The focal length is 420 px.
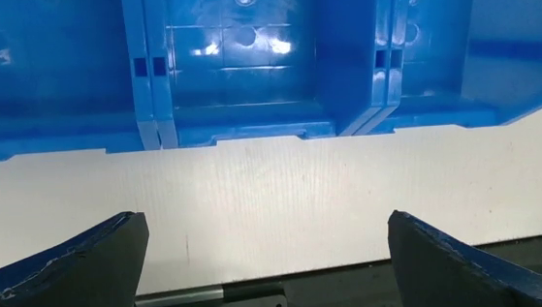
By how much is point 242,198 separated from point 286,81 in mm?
118

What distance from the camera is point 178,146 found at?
319mm

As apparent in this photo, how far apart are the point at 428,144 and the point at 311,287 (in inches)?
7.66

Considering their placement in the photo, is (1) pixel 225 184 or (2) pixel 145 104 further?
(1) pixel 225 184

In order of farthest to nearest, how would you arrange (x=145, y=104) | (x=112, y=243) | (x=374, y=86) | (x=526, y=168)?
(x=526, y=168) > (x=374, y=86) > (x=145, y=104) > (x=112, y=243)

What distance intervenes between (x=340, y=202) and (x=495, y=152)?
18.0 centimetres

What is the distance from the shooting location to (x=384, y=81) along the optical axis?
0.280 meters

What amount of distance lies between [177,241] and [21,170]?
0.492 feet

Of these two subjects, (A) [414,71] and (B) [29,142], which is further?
(A) [414,71]

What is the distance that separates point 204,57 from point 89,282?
28.0 centimetres

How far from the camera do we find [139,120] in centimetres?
25.4

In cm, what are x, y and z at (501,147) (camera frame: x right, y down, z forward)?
(24.8, -0.6, 45.1)

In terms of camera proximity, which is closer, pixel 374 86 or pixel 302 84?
pixel 374 86

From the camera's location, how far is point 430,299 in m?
0.109

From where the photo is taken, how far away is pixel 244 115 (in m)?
0.349

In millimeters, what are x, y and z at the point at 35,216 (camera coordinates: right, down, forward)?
(-210, 56, 371)

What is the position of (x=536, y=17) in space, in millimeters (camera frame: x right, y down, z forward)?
(204, -104, 325)

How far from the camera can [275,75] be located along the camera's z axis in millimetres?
375

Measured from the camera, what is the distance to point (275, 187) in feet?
1.346

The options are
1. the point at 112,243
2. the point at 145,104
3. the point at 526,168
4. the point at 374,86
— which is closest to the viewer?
the point at 112,243

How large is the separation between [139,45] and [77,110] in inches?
5.37

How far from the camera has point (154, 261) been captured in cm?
40.7

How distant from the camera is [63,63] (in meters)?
0.335
